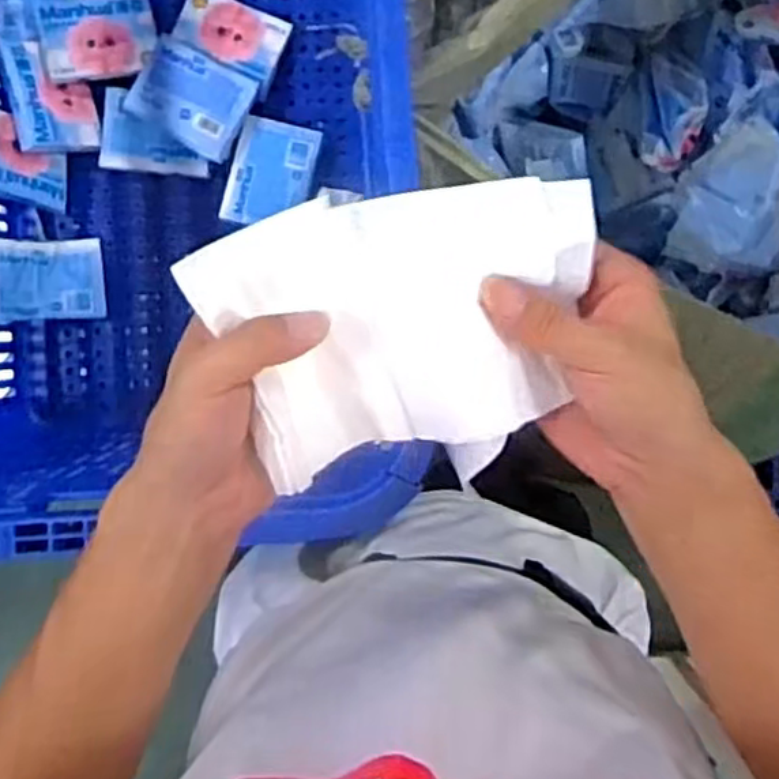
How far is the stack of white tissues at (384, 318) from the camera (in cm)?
40.5
